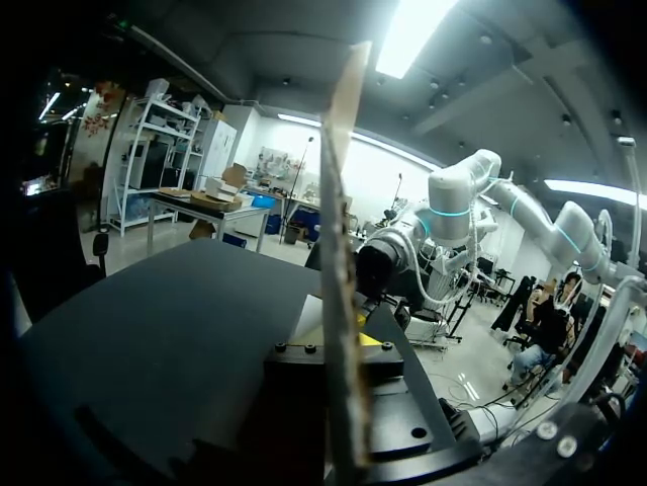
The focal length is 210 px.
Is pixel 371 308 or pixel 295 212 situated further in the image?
pixel 295 212

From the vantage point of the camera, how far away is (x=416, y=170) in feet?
15.427

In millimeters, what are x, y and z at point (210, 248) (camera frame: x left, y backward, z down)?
(402, -618, -6)

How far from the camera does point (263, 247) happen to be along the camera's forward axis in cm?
316.7

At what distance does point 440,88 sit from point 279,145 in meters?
3.623

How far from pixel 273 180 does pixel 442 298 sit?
415.6 centimetres

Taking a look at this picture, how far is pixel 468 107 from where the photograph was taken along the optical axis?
1.985 m

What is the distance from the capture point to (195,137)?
2752 millimetres

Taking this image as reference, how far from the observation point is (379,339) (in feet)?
1.440

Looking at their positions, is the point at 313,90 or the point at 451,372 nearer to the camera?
the point at 451,372

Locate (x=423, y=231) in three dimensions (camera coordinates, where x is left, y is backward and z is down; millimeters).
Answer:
(-218, -483, -46)

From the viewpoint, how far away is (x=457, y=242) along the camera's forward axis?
1.477 feet

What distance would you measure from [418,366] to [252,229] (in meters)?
3.686

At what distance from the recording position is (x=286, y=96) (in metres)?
3.623

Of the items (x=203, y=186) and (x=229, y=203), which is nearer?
(x=229, y=203)

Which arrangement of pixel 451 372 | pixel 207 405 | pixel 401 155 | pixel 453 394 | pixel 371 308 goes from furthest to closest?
pixel 401 155 > pixel 451 372 > pixel 453 394 > pixel 371 308 > pixel 207 405

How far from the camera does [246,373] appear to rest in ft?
0.819

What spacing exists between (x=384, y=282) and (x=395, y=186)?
15.891 ft

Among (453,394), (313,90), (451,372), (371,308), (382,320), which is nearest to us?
(371,308)

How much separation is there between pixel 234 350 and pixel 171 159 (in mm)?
3572

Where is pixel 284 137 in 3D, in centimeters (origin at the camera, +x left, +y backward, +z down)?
(113.6, -439.9, -265.4)

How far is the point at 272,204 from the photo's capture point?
80.28 inches

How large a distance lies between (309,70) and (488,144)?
378.0 centimetres
